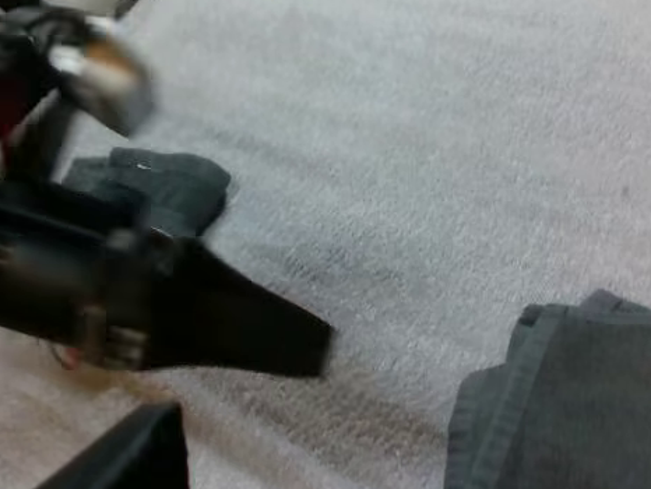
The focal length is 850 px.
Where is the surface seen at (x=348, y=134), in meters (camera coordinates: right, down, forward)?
(0.017, -0.081, 0.626)

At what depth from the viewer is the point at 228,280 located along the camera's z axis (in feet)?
1.103

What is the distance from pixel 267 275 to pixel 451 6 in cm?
26.0

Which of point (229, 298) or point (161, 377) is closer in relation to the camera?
point (229, 298)

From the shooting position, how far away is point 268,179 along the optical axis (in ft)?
2.100

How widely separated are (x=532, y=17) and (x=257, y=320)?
387mm

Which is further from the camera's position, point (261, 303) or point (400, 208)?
point (400, 208)

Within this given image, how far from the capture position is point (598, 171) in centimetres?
52.7

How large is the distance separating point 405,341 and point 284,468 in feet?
0.333

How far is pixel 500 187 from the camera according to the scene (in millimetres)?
547

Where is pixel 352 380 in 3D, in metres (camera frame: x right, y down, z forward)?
(0.016, 0.081, 0.510)

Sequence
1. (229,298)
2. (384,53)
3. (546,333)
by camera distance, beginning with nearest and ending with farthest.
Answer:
(229,298)
(546,333)
(384,53)

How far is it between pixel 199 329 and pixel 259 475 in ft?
0.662

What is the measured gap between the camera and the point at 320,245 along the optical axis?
578 millimetres

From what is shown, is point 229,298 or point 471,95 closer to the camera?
point 229,298

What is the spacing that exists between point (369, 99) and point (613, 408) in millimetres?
309

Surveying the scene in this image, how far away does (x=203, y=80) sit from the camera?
73.1 cm

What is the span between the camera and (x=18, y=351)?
0.634 metres

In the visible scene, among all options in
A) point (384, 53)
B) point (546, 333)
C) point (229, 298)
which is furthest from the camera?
point (384, 53)

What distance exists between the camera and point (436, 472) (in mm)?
459

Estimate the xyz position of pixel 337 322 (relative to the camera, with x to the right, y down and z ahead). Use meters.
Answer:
(0.008, 0.049, 0.537)

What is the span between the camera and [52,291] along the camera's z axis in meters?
0.332

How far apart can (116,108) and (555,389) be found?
10.25 inches
